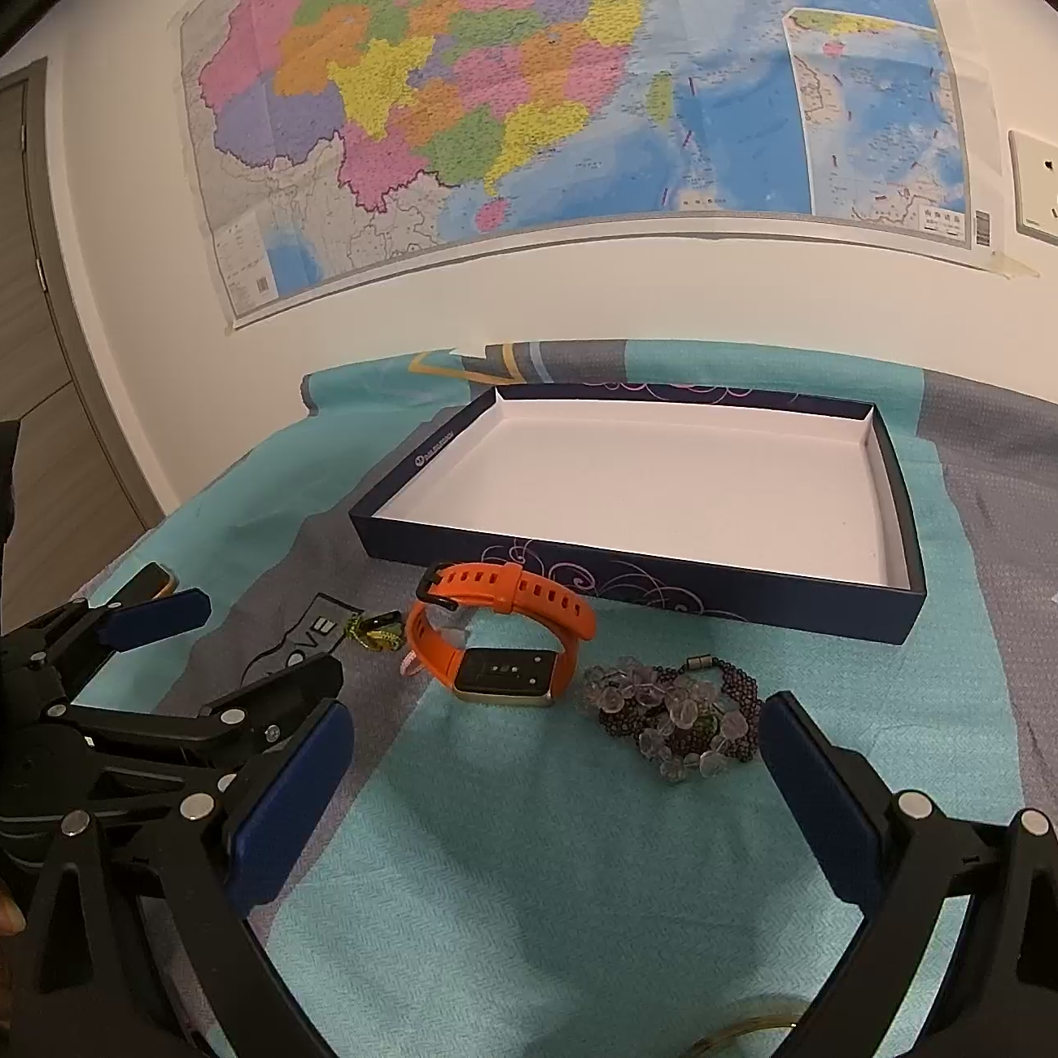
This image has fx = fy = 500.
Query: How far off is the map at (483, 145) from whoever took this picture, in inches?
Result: I'd estimate 12.8 inches.
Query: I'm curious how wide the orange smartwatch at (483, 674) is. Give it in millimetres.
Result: 65 millimetres or so.
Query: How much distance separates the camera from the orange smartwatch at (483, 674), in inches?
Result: The orange smartwatch at (483, 674) sits about 7.8 inches away.
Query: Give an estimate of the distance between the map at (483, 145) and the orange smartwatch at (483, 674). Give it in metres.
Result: About 0.437 metres.
